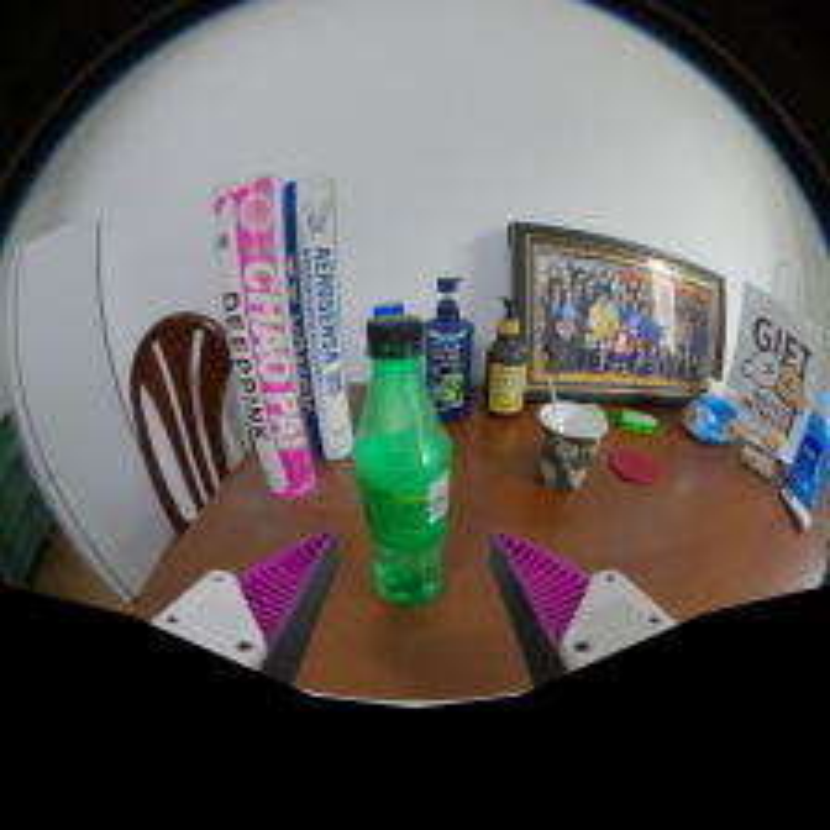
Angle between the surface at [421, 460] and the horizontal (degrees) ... 64
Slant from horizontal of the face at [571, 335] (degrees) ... 79
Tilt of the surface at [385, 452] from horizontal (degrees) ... 67
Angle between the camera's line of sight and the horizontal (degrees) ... 28
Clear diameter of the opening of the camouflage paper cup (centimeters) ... 8.4
